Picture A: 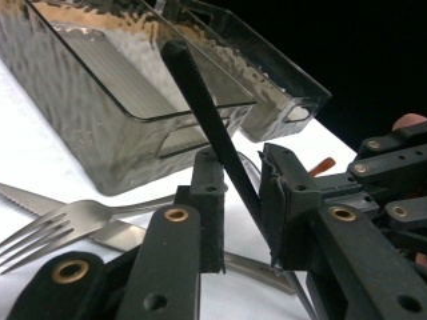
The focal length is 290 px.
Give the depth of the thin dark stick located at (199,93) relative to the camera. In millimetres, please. 78 millimeters
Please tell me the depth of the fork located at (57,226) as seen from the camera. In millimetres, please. 169 millimeters
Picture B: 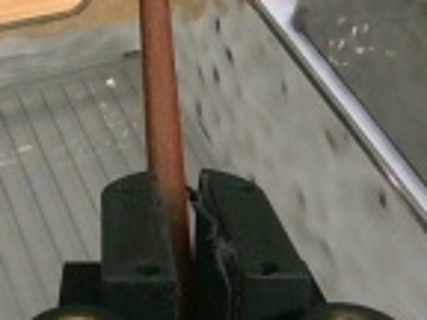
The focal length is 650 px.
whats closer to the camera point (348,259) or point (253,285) point (253,285)
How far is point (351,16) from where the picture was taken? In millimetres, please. 306 millimeters
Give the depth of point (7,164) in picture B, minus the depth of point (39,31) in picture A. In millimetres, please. 42 millimeters
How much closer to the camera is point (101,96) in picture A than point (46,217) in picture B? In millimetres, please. 57 millimeters
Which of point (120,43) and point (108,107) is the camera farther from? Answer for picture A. point (120,43)
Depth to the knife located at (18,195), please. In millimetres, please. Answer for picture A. 181 millimeters
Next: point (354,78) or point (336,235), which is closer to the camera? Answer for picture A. point (336,235)
